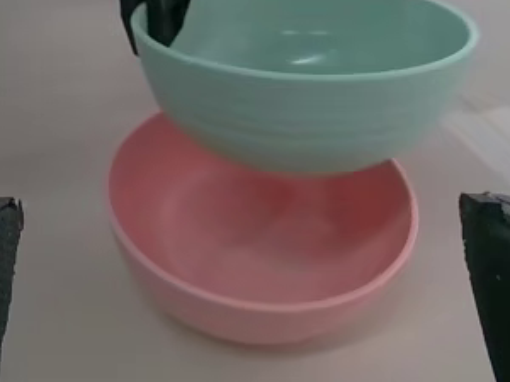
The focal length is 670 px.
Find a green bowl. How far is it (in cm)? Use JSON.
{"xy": [344, 63], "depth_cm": 31.1}
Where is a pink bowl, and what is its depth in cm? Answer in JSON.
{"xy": [260, 258], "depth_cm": 31.4}
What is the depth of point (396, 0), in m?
0.31
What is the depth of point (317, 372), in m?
0.28
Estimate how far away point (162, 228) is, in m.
0.31
